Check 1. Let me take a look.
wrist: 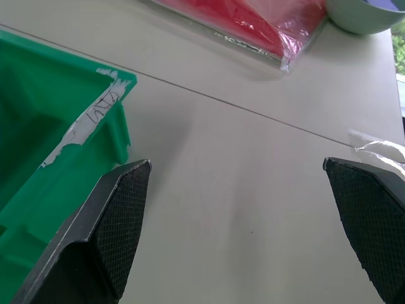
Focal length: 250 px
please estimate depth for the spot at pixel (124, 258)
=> 7.0 centimeters.
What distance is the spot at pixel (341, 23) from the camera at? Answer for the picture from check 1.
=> 38.4 centimeters.
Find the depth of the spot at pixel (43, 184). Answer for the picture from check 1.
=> 11.5 centimeters.
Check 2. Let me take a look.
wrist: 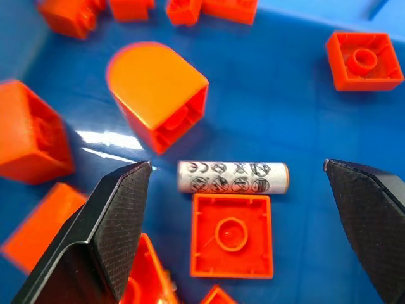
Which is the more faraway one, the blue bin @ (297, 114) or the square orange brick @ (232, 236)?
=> The blue bin.
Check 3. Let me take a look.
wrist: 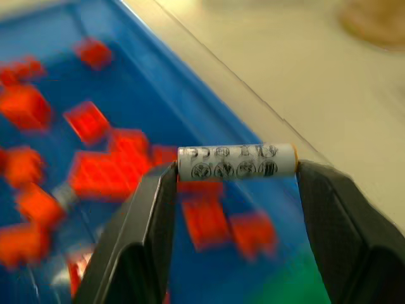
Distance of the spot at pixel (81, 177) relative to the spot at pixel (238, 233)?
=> 12.6 centimeters.
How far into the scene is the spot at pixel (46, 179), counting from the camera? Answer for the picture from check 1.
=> 11.6 centimeters.
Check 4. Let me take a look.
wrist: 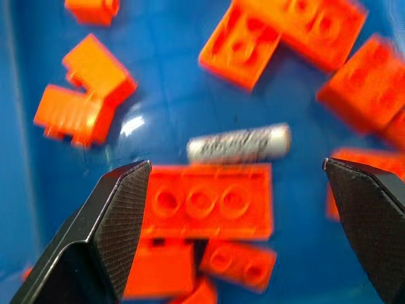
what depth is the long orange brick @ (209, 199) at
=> 11.4 centimeters.
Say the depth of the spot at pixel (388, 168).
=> 11.9 centimeters.
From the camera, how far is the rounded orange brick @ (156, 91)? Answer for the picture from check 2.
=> 10.7 centimeters.
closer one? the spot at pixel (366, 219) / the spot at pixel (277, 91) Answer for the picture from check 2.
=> The spot at pixel (366, 219).
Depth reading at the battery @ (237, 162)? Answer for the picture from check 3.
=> 9.8 centimeters.
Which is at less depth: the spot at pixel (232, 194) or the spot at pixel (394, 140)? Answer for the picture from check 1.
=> The spot at pixel (232, 194).
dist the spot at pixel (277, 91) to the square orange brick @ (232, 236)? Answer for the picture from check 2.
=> 8.7 centimeters.
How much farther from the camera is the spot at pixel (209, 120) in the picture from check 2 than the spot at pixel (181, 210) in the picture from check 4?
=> 2.4 centimeters.
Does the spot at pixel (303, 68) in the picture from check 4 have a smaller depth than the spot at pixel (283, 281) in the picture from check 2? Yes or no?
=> No.
